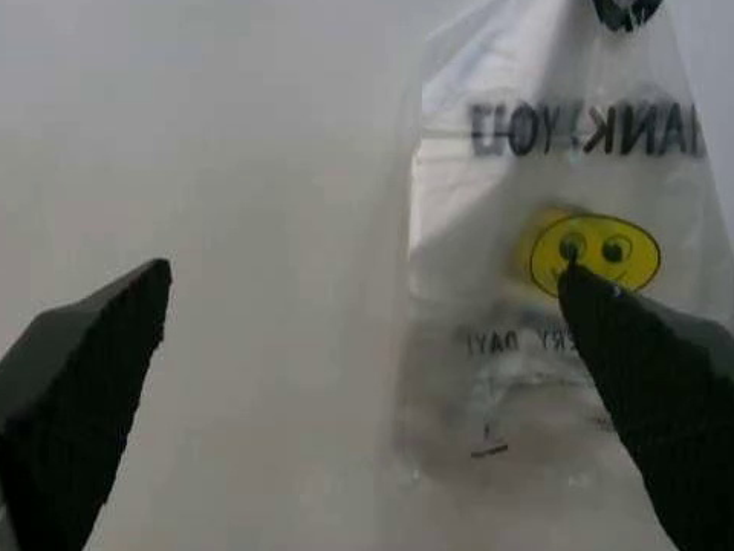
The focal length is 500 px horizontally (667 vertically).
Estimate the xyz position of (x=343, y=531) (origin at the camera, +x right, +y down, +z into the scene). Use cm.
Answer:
(-2.7, 21.1, 54.3)

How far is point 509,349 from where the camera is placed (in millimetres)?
449

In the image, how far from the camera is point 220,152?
0.41 m

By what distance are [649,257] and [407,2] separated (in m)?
0.27

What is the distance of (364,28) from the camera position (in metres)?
0.40

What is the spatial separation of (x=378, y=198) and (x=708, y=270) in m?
0.30

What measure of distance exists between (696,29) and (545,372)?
0.26 m

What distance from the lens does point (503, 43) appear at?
409 millimetres

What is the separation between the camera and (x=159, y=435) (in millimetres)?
473

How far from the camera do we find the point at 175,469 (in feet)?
1.59

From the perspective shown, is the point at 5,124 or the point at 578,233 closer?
the point at 5,124

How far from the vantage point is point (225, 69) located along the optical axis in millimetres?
393

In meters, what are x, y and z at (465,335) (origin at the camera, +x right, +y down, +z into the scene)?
(0.084, 0.039, 0.440)

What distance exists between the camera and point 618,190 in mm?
449

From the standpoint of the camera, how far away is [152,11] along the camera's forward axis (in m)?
0.37

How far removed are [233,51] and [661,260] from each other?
15.59 inches

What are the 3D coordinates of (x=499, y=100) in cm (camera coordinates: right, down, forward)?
(10.5, -10.5, 40.7)

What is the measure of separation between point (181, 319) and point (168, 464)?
123 mm

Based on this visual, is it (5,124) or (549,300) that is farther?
(549,300)

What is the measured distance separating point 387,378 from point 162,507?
25.4 cm
